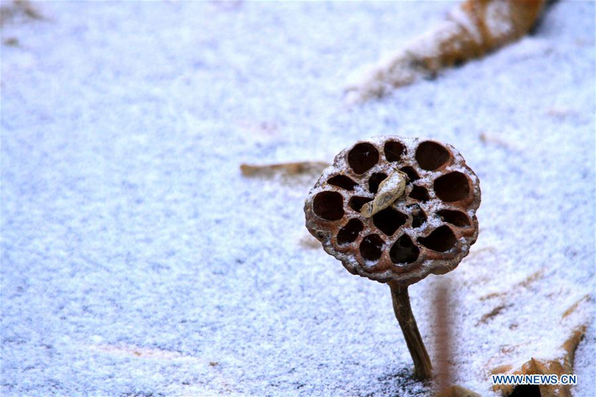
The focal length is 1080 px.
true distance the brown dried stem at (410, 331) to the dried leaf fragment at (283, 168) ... 20.8 centimetres
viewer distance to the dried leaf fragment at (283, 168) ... 75.1 centimetres
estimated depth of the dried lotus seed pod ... 55.3 centimetres
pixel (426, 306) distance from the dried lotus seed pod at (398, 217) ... 11.8 centimetres
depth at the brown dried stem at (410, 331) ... 57.8 centimetres
